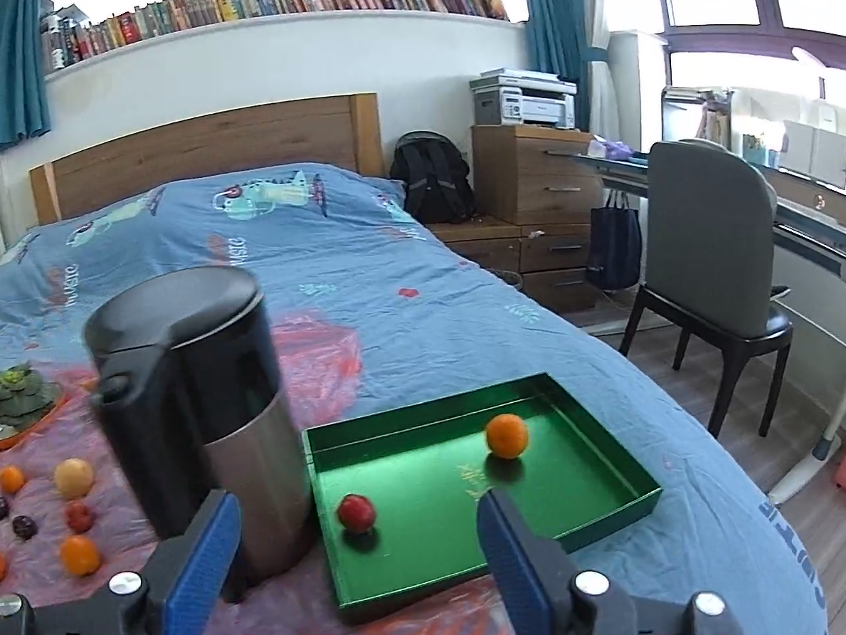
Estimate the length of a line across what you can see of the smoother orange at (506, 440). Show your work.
Actual size ≈ 4.4 cm
Endpoints: (506, 413), (506, 458)
Apparent size = 458 - 413 = 45 px
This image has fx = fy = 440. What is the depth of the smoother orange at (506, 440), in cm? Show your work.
Distance from the camera = focal length * actual size / apparent size = 440 * 4.4 / 45 = 43.0 cm
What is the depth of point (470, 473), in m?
0.420
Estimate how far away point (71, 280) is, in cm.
109.1
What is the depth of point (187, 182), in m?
1.325
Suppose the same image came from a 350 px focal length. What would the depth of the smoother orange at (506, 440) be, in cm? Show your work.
Distance from the camera = focal length * actual size / apparent size = 350 * 4.4 / 45 = 34.2 cm
